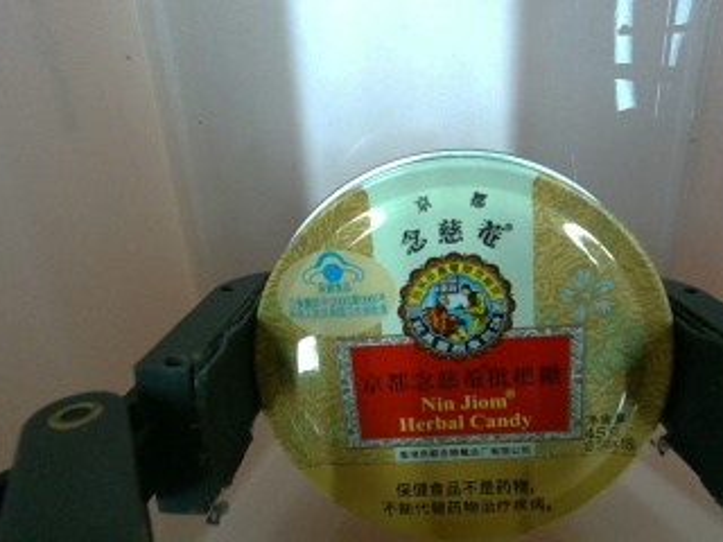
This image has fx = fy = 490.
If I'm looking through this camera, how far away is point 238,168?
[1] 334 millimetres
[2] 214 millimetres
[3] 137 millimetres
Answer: 3
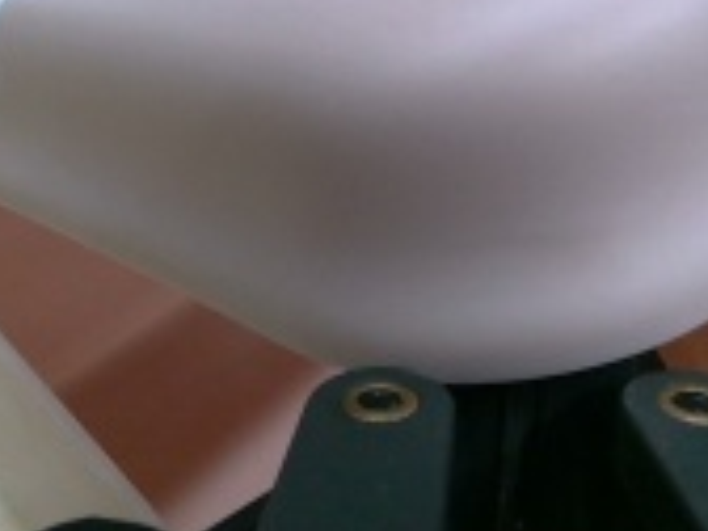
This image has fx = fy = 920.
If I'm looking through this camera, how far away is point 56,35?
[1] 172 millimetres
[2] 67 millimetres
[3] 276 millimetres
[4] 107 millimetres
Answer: 4
